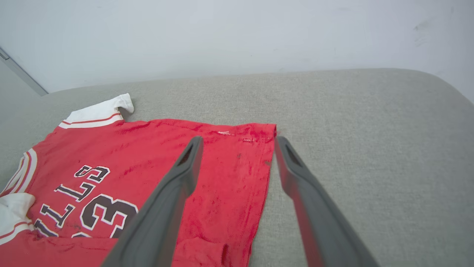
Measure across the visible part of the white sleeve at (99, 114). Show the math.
Actual size ≈ 15.5 cm
Opposite edges: (63, 127), (132, 103)
Size in pixels = √((132 − 63)² + (127 − 103)²) = 73 px
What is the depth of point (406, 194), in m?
0.188
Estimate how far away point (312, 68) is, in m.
0.547
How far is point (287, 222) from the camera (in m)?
0.188
